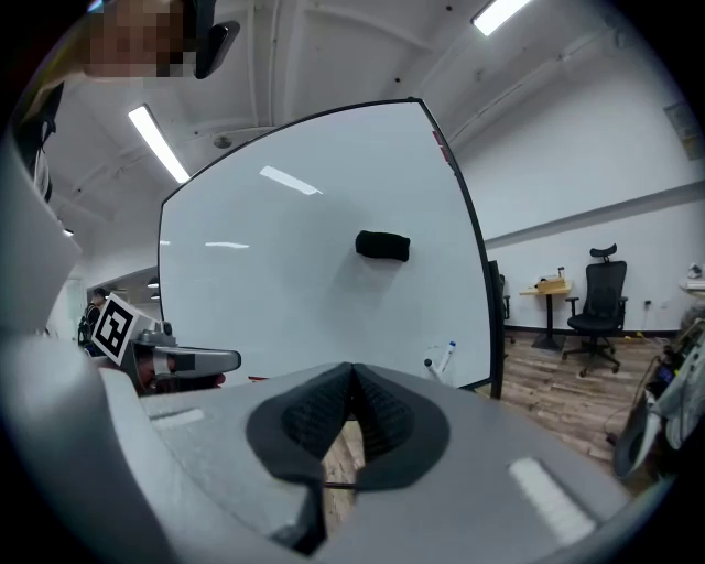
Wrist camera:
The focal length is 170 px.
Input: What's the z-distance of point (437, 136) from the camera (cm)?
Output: 36.6
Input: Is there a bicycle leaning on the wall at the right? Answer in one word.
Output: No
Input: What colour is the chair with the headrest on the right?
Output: Black
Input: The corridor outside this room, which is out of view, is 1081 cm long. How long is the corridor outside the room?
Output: The corridor is 1081 cm long.
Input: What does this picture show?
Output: A fisheye view past a gripper's jaws shows a large whiteboard with a black eraser and markers on it, in a white-walled room with a wooden floor and a desk chair.
